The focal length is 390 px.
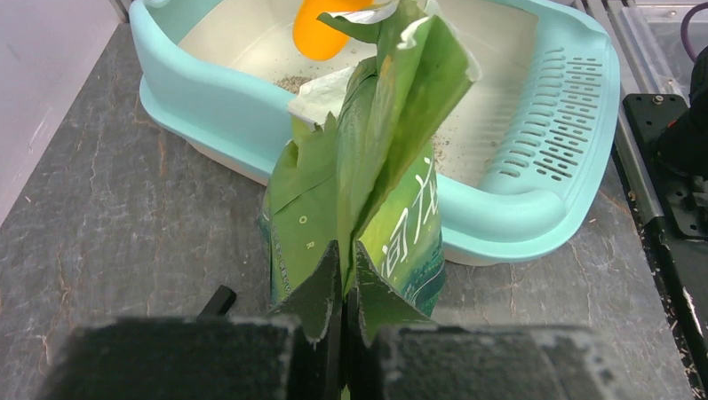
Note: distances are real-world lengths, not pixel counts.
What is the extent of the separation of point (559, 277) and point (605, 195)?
0.393ft

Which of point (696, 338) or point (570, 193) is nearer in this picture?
point (570, 193)

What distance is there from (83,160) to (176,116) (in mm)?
196

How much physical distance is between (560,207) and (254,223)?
298 millimetres

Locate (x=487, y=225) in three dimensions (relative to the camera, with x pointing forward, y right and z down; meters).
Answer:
(0.293, 0.102, 0.020)

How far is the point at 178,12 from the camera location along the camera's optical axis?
1.330ft

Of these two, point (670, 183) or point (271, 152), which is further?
point (670, 183)

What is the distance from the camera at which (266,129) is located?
12.71 inches

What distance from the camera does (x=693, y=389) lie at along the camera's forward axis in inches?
12.98

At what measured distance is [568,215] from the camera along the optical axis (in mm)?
305

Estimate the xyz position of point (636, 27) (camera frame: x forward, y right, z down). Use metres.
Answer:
(0.561, 0.414, -0.253)

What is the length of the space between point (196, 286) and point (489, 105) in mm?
407

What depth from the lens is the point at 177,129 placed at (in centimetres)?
37.2

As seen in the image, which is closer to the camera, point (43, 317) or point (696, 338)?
point (696, 338)

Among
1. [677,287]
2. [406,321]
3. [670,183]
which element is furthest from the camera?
[670,183]

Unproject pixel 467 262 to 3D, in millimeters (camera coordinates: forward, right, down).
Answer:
(364, 108, 59)

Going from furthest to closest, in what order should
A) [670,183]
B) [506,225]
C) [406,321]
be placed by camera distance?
[670,183] > [506,225] > [406,321]

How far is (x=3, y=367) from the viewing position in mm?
354

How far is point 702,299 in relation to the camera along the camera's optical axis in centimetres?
36.4

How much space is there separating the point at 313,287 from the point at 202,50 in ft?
1.51

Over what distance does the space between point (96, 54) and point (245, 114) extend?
41.8 cm

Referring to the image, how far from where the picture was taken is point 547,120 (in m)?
0.35

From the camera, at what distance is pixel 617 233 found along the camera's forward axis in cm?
40.3
